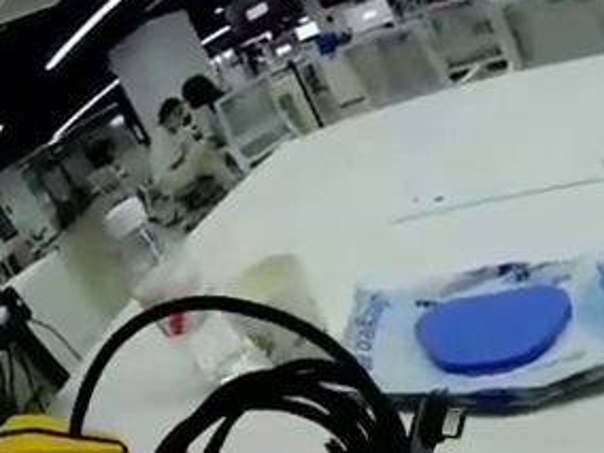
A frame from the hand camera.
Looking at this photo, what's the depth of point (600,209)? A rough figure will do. 34 centimeters
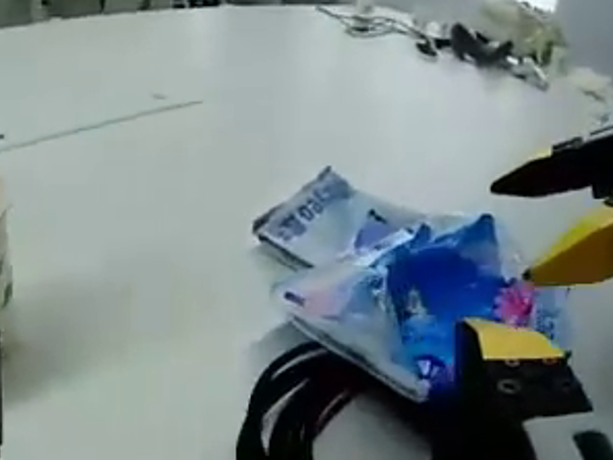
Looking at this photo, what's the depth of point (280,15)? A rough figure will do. 112 centimeters
